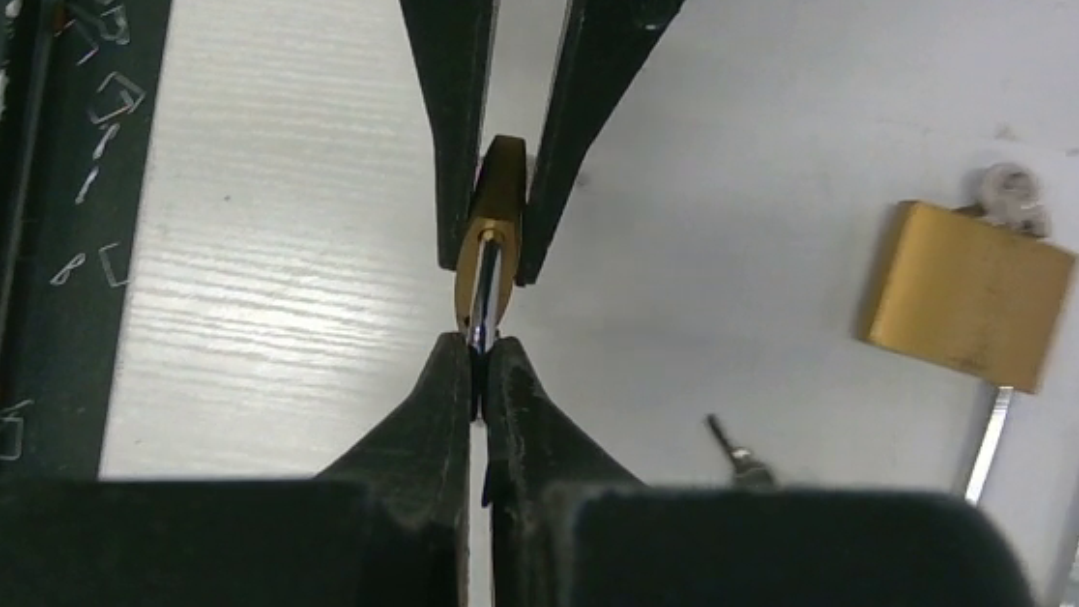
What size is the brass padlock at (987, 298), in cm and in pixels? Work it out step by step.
Real span: about 5.6 cm
Edges: (878, 261), (1057, 322)
Apparent span = sqrt((1057 - 878)^2 + (322 - 261)^2) = 189 px
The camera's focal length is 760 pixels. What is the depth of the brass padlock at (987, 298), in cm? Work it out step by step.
Depth = focal length * real span / apparent span = 760 * 5.6 / 189 = 22.5 cm
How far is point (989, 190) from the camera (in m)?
0.230
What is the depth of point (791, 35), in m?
0.239
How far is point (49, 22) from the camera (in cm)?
23.8
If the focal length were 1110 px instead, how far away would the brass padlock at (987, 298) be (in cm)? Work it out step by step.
Depth = focal length * real span / apparent span = 1110 * 5.6 / 189 = 32.9 cm
